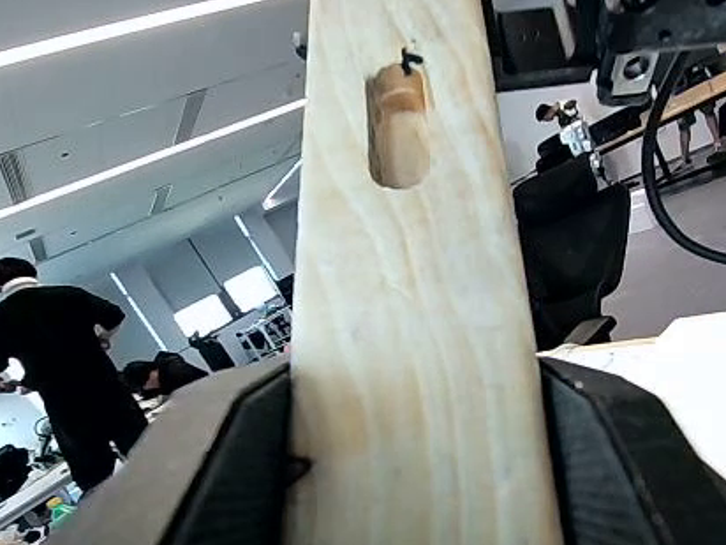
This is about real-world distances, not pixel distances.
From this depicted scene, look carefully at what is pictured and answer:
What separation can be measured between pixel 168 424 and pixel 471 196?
0.062m

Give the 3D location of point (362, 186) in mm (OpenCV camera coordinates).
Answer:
(0, -15, 100)

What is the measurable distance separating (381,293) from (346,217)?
0.054ft

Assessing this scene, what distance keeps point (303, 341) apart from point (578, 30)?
0.149 meters

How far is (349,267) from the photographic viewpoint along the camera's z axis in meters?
0.092

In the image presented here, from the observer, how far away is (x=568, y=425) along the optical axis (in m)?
0.072

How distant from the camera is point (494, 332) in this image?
84mm

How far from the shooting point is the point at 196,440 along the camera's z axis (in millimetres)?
65

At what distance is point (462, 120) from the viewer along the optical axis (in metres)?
0.105

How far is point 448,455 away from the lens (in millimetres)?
74

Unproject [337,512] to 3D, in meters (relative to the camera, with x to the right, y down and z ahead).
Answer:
(-0.004, 0.034, 0.073)

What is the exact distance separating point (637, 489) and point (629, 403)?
15 mm

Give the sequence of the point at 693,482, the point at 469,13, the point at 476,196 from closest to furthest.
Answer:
the point at 693,482, the point at 476,196, the point at 469,13

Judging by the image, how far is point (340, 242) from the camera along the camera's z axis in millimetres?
94

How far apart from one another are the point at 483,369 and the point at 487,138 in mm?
46

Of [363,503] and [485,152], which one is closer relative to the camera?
[363,503]

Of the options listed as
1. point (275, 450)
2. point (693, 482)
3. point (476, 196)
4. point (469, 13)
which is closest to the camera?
point (693, 482)

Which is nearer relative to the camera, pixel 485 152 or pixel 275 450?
pixel 275 450

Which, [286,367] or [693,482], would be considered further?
[286,367]

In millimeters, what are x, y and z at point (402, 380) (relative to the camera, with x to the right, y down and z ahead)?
(6, 17, 81)

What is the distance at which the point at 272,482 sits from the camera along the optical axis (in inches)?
2.86

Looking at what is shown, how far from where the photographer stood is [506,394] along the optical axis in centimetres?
7.8
